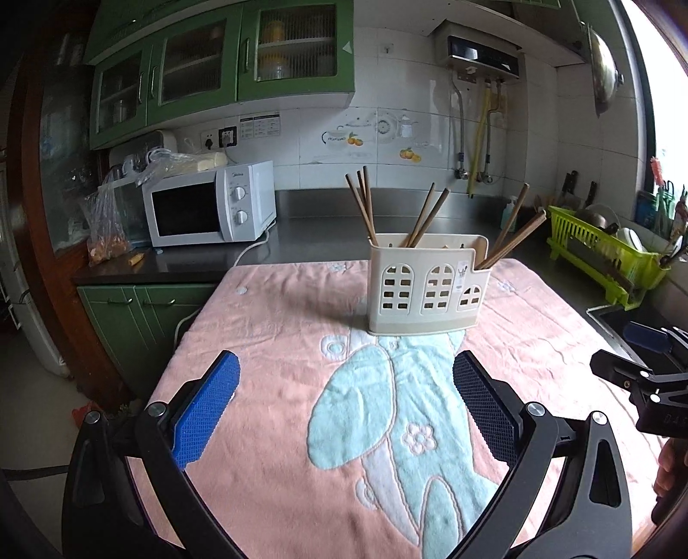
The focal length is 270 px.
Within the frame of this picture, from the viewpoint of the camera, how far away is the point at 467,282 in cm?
37.0

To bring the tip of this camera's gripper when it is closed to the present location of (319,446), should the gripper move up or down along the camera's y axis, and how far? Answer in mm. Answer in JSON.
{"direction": "down", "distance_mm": 141}

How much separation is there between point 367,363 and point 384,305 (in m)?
0.09

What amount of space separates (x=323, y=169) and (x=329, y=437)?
1031mm

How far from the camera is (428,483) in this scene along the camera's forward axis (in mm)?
194

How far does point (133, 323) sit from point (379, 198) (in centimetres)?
111.3

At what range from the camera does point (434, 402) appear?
285mm

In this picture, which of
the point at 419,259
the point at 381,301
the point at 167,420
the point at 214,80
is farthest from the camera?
the point at 214,80

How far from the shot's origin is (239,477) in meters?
0.19

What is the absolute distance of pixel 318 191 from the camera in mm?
1086

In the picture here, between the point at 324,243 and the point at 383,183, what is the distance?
481mm

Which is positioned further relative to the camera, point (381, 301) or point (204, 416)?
point (381, 301)

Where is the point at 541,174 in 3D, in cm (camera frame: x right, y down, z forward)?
(91.7, -48.6, 93.0)

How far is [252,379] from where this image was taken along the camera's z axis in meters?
0.31

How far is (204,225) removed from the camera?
770 mm

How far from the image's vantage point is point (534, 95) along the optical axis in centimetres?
75.0

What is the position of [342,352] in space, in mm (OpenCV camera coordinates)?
(-6, 107, 369)

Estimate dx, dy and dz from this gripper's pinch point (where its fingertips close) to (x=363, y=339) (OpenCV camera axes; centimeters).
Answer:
(2.6, 5.9, 26.5)

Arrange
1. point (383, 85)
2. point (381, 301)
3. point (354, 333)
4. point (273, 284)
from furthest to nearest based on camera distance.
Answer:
point (383, 85), point (273, 284), point (354, 333), point (381, 301)

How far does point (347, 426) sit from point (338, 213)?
3.201ft

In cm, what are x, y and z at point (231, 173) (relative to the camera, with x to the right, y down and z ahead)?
(-34.5, -31.4, 69.7)

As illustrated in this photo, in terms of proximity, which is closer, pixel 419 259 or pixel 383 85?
pixel 419 259

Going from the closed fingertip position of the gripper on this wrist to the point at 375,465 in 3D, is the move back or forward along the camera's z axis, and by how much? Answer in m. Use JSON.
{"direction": "forward", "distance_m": 0.086}

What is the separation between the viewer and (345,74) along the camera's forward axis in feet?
2.04

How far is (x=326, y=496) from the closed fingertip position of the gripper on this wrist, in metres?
0.18

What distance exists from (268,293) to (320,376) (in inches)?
9.59
